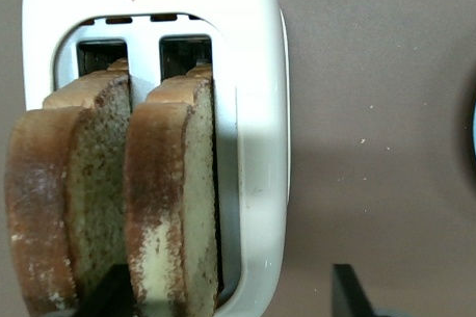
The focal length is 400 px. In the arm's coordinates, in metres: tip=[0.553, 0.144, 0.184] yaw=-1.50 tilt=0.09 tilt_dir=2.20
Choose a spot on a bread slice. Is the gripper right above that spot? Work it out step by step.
Bread slice: at (169, 191)
Going straight down, the gripper lands at: (242, 243)
Error right in the picture ≈ -0.014 m
Error up in the picture ≈ 0.047 m
Picture right, in the arm's axes = (cos(yaw), sin(yaw)) = (cos(-1.50), sin(-1.50)) = (0.071, -0.997)
Picture up, in the arm's axes = (-sin(yaw), cos(yaw)) = (0.997, 0.071)
Move = error right × picture right + error up × picture up = -0.014 × (0.071, -0.997) + 0.047 × (0.997, 0.071) = (0.046, 0.017) m
New position = tip + move = (0.553, 0.144) + (0.046, 0.017) = (0.599, 0.161) m
Distance to move = √(0.046² + 0.017²) = 0.049 m
Lined up (within 0.02 m)? 0.049 ≥ 0.02, so no
